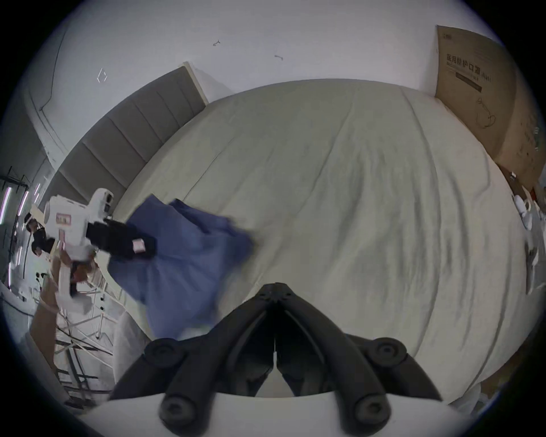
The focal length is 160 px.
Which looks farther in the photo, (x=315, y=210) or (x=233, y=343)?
(x=315, y=210)

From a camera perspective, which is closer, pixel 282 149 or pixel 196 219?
pixel 196 219

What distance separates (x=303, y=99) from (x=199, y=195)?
0.483 meters

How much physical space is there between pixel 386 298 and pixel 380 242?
7.1 centimetres

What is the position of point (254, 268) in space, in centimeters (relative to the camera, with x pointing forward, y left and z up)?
(20.4, 2.4, -6.4)

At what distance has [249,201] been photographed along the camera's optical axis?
0.269 m

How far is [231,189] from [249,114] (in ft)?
1.219

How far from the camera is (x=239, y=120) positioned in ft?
1.605

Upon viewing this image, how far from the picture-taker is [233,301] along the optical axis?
0.187 m

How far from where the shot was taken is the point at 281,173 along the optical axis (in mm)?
284

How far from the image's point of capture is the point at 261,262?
0.207 metres

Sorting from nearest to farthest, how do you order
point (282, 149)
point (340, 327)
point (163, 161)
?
point (340, 327)
point (282, 149)
point (163, 161)

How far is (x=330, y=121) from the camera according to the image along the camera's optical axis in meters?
0.348

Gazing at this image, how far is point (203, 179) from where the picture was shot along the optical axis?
34.3cm

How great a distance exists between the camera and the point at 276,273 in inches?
7.63

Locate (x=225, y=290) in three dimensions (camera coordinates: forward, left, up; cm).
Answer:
(19.7, 6.3, -9.6)

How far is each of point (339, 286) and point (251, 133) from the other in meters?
0.413

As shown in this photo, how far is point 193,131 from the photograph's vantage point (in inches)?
23.09

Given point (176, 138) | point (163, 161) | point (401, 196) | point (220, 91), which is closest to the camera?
point (401, 196)

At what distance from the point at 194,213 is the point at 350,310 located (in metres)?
0.290

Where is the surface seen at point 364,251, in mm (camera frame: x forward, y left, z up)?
(177, -114, -40)

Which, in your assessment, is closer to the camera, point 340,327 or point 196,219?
point 340,327

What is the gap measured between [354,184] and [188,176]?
376 mm
